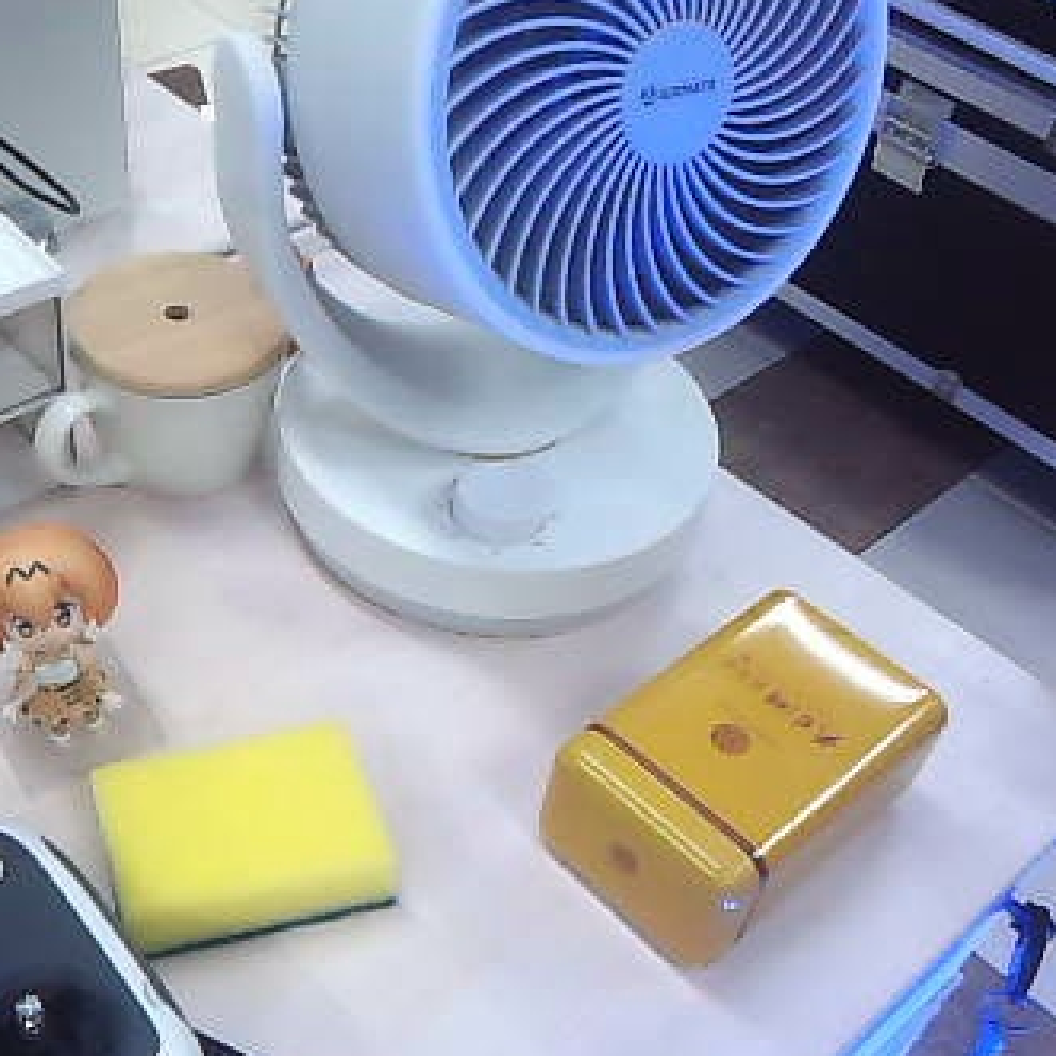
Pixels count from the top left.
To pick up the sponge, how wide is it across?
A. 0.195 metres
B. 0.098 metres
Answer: B
